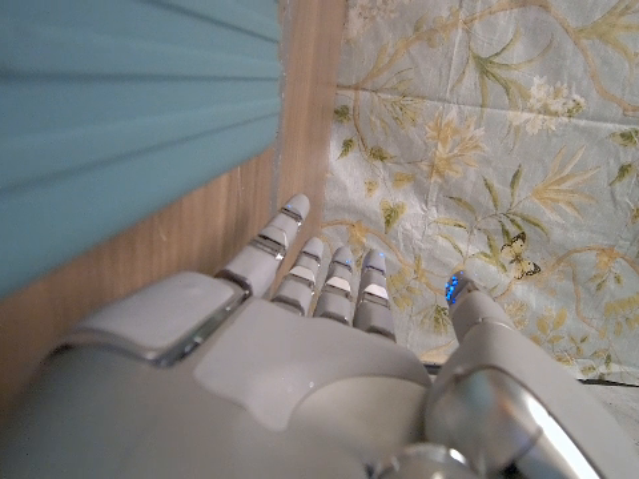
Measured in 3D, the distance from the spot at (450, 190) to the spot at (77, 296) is 489 mm.
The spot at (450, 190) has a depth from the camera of 478 mm.
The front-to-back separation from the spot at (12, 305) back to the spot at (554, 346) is 427 mm.
